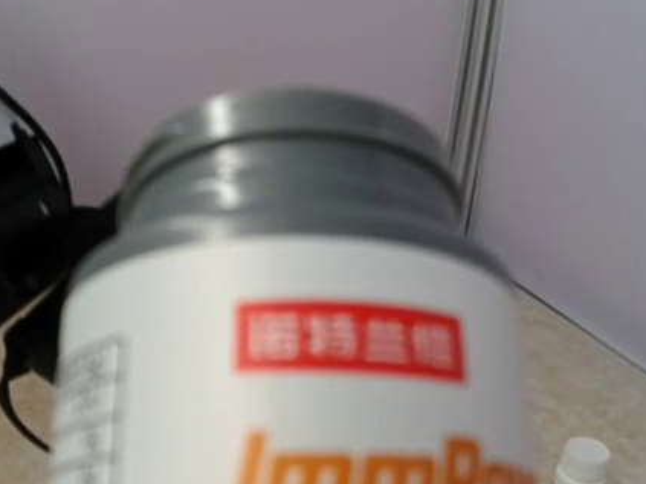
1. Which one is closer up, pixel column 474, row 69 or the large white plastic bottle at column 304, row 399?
Pixel column 474, row 69 and the large white plastic bottle at column 304, row 399 differ in depth, and the closer of them is the large white plastic bottle at column 304, row 399.
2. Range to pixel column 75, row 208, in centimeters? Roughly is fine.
Looking through the camera, pixel column 75, row 208 is about 38 cm away.
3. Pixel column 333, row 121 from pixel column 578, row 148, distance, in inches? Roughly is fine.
Measured in 3D, the distance from pixel column 333, row 121 to pixel column 578, row 148 is 31 in.
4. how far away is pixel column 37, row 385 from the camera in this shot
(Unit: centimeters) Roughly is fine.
Pixel column 37, row 385 sits 58 cm from the camera.
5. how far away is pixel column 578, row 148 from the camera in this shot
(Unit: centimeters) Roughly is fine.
The depth of pixel column 578, row 148 is 81 cm.
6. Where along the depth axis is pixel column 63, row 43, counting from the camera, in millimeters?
Pixel column 63, row 43 sits 707 mm from the camera.
